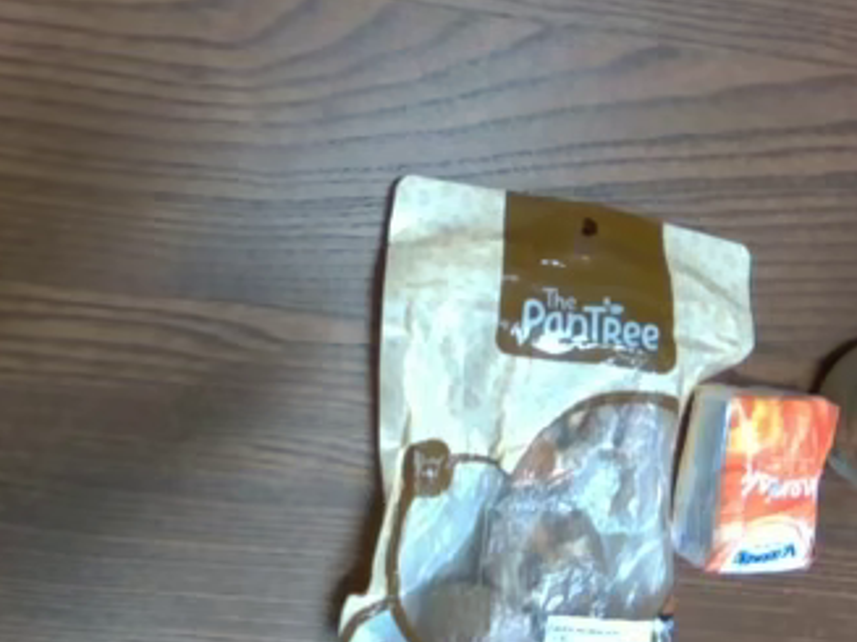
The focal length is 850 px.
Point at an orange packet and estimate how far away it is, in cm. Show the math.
Location: (761, 431)
Endpoints: (735, 571), (767, 390)
Size in the image = √((767 − 735)² + (571 − 390)²) = 184 px
True size ≈ 7.4 cm
Distance = focal length × true size / size in the image = 850 × 7.4 / 184 = 34.2 cm
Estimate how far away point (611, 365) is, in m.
0.323
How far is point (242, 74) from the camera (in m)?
0.322
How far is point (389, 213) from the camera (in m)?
0.334
